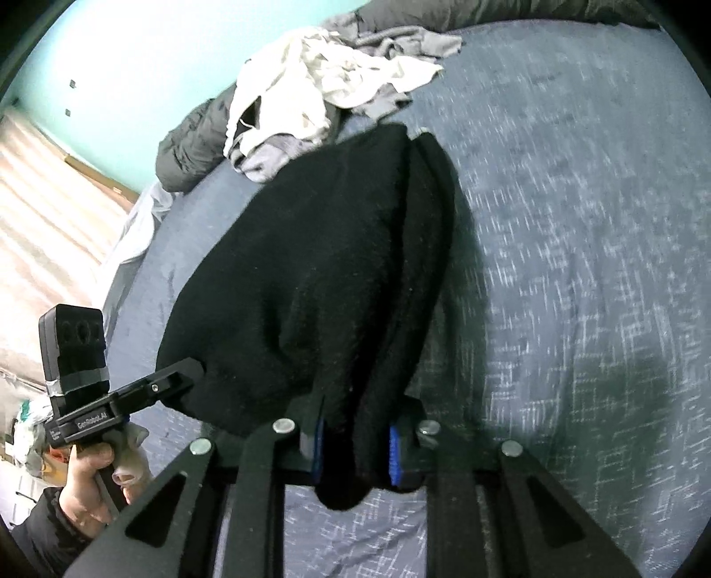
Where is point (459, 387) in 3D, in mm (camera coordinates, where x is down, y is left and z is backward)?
(44, -57, -139)

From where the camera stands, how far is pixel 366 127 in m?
0.32

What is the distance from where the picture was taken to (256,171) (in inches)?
16.86

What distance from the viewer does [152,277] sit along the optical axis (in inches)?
26.47

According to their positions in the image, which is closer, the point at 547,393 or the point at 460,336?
the point at 547,393

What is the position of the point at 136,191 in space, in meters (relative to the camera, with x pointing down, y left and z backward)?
(-0.850, 1.613, -1.397)

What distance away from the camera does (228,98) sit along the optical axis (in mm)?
599

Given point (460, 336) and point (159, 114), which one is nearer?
point (460, 336)

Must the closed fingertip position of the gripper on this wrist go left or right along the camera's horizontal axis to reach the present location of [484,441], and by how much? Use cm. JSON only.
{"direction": "right", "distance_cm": 6.6}

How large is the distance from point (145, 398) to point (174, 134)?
3.675ft

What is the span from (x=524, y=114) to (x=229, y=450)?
0.33 m

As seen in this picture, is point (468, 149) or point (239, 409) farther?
point (468, 149)

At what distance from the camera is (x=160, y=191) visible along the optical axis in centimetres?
103.7

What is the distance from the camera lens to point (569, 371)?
4.11 inches

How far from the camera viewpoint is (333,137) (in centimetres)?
35.1

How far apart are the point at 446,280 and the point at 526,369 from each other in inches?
2.97

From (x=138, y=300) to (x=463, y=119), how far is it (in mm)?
958

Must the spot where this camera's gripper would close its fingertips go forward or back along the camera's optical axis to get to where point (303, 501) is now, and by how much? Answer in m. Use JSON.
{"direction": "forward", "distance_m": 0.033}

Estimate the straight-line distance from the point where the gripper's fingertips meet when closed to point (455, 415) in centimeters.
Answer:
5.8

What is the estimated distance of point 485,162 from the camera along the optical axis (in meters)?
0.18

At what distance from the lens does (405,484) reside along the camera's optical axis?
0.207 ft

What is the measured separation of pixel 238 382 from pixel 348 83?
48.7cm

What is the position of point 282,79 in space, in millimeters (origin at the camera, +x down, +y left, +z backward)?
(-384, 123, -333)

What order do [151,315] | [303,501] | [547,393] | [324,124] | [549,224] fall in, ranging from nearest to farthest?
[547,393]
[549,224]
[303,501]
[324,124]
[151,315]

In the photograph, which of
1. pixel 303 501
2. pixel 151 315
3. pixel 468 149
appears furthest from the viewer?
pixel 151 315

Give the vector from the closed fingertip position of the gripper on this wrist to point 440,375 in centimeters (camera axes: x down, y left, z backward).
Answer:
(0.3, -4.7, -1.9)

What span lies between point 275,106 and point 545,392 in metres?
0.50
